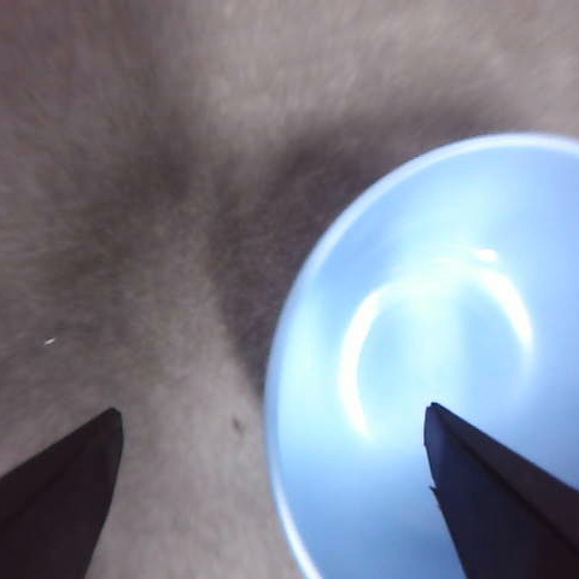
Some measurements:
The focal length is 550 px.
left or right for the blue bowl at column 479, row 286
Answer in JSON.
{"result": "right"}

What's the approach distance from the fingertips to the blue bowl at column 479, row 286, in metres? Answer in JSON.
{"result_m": 0.071}

